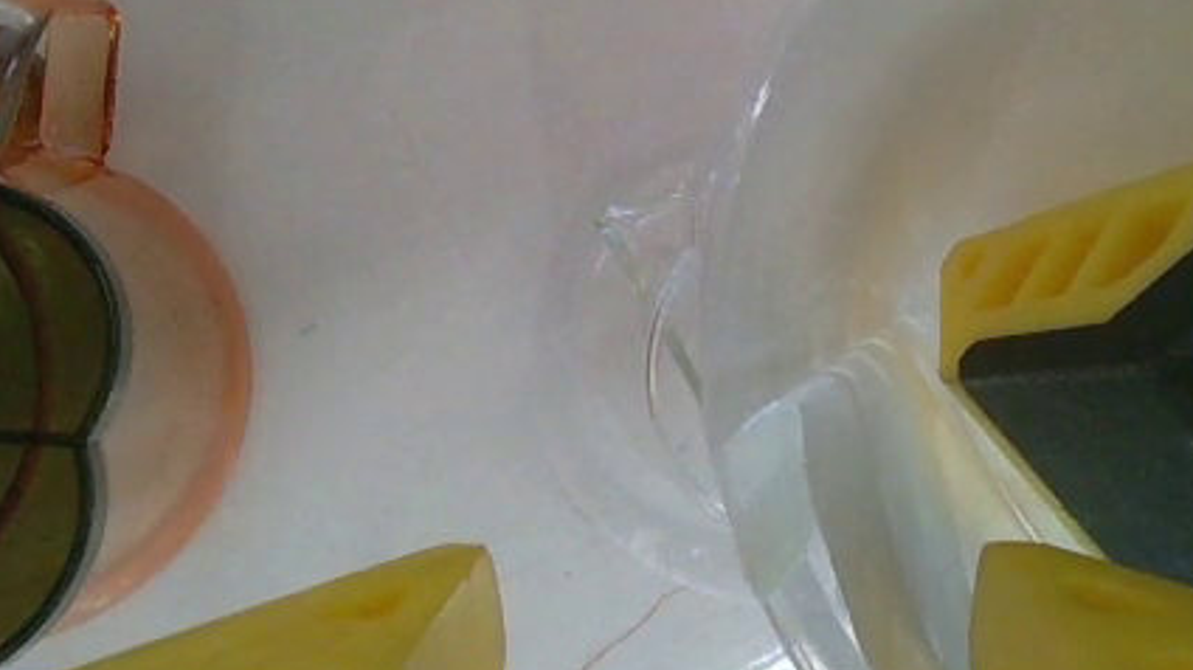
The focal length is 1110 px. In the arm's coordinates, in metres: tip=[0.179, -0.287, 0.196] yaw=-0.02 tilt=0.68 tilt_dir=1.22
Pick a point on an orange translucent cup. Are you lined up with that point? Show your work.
Orange translucent cup: pixel (170, 358)
Going straight down, the gripper lands at: (549, 472)
Gap right in the image ~ -0.086 m
Gap up in the image ~ 0.027 m
Image right, in the arm's axes = (cos(yaw), sin(yaw)) = (cos(-0.02), sin(-0.02)) = (1.000, -0.020)
Image up, in the arm's axes = (-sin(yaw), cos(yaw)) = (0.020, 1.000)
Move = gap right * image right + gap up * image up = -0.086 * (1.000, -0.020) + 0.027 * (0.020, 1.000) = (-0.085, 0.029) m
Target = tip + move = (0.179, -0.287) + (-0.085, 0.029) = (0.094, -0.258) m
Length of the move = sqrt((-0.085)**2 + 0.029**2) = 0.090 m
Lined up (within 0.02 m)? 0.090 >= 0.02, so no
